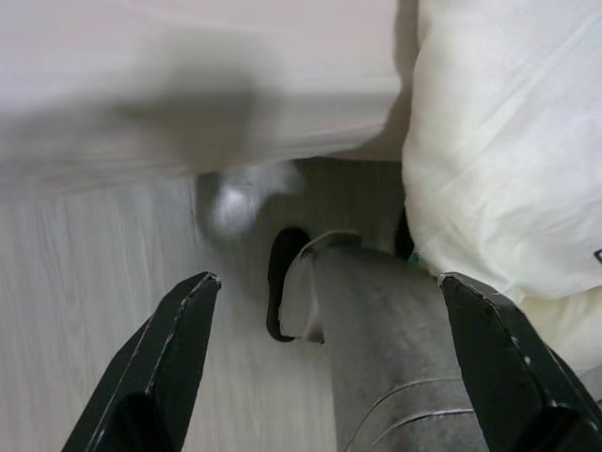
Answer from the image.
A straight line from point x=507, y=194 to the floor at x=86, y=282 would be 59.1 cm long.
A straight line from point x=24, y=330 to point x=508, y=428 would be 68.5 cm long.
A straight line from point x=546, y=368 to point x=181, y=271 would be 58.4 cm long.
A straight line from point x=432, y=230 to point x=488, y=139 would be 5.2 cm long.
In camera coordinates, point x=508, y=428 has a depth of 7.6 cm.
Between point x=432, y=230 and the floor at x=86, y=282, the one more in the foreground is point x=432, y=230.
